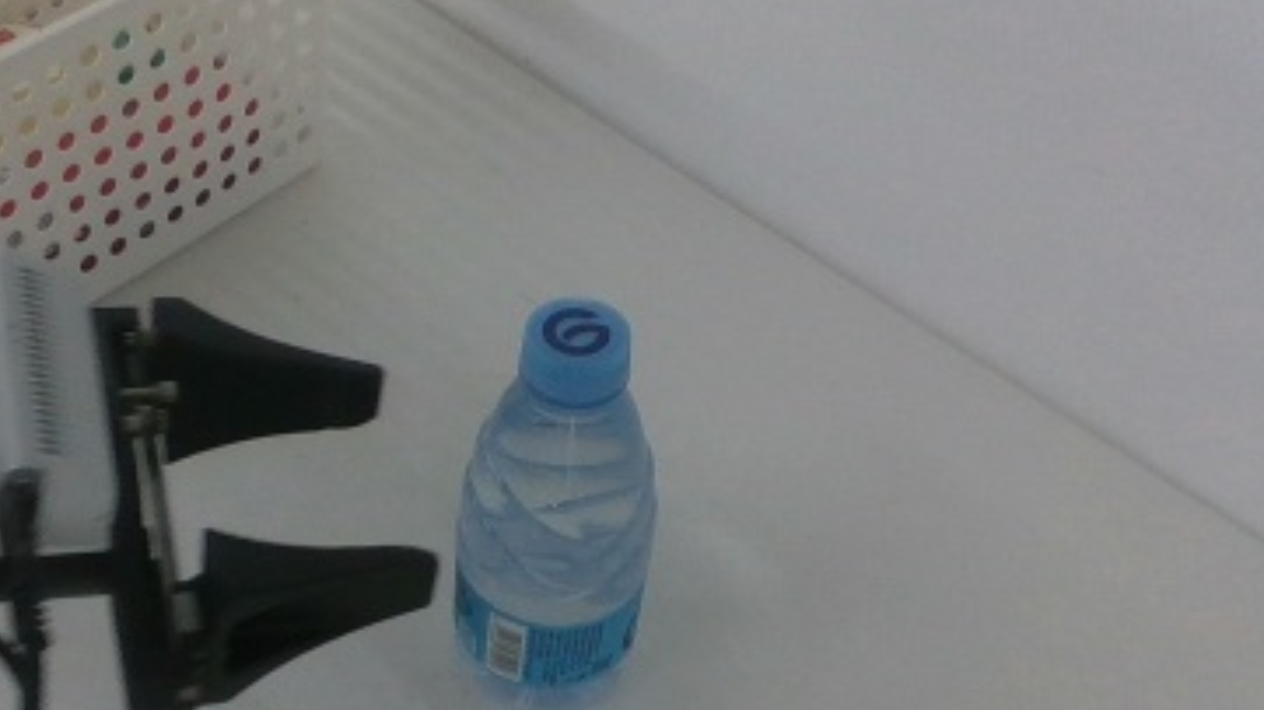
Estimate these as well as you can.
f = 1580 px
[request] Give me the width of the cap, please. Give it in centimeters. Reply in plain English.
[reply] Around 3.0 centimeters across.
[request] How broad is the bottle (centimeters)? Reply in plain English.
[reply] About 6.0 centimeters, judging by the image.
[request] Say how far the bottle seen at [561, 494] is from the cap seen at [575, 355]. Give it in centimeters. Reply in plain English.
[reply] Just about 5.2 centimeters.
